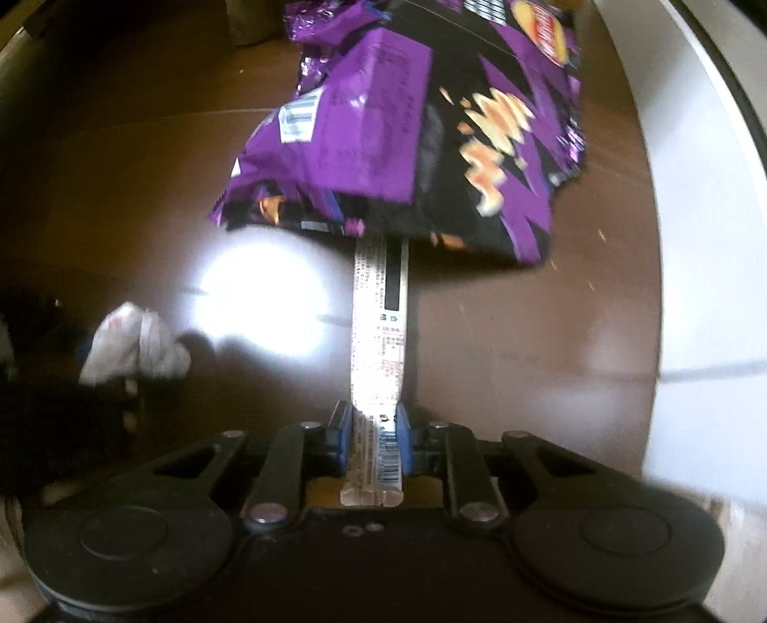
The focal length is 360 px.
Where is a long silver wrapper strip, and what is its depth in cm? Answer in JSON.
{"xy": [378, 326], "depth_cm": 14.7}
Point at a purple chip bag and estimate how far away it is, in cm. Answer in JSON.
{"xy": [422, 129], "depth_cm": 12.9}
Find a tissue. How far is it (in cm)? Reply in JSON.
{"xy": [134, 345], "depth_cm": 14.1}
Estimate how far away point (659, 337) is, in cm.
17.3
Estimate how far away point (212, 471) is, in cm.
6.7
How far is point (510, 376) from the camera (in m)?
0.177
